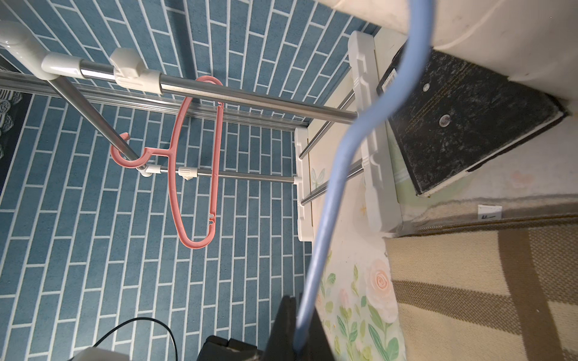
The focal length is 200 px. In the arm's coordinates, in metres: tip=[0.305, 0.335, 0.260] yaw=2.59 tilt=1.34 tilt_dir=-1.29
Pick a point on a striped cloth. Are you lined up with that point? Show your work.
Striped cloth: at (486, 287)
Going straight down, the gripper lands at: (566, 281)
Error right in the picture ≈ -0.053 m
Error up in the picture ≈ -0.013 m
Picture right, in the arm's axes = (cos(yaw), sin(yaw)) = (cos(2.59), sin(2.59)) = (-0.852, 0.524)
Picture up, in the arm's axes = (-sin(yaw), cos(yaw)) = (-0.524, -0.852)
Move = error right × picture right + error up × picture up = -0.053 × (-0.852, 0.524) + (-0.013) × (-0.524, -0.852) = (0.052, -0.017) m
Target = tip + move = (0.305, 0.335) + (0.052, -0.017) = (0.357, 0.318) m
Length of the move = √(0.052² + (-0.017)²) = 0.055 m
Lined up (within 0.02 m)? 0.055 ≥ 0.02, so no
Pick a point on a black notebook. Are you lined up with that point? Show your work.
Black notebook: at (468, 114)
Going straight down, the gripper lands at: (566, 281)
Error right in the picture ≈ -0.041 m
Error up in the picture ≈ 0.165 m
Picture right, in the arm's axes = (cos(yaw), sin(yaw)) = (cos(2.59), sin(2.59)) = (-0.852, 0.524)
Picture up, in the arm's axes = (-sin(yaw), cos(yaw)) = (-0.524, -0.852)
Move = error right × picture right + error up × picture up = -0.041 × (-0.852, 0.524) + 0.165 × (-0.524, -0.852) = (-0.052, -0.162) m
Target = tip + move = (0.305, 0.335) + (-0.052, -0.162) = (0.253, 0.173) m
Length of the move = √((-0.052)² + (-0.162)²) = 0.170 m
Lined up (within 0.02 m)? 0.170 ≥ 0.02, so no
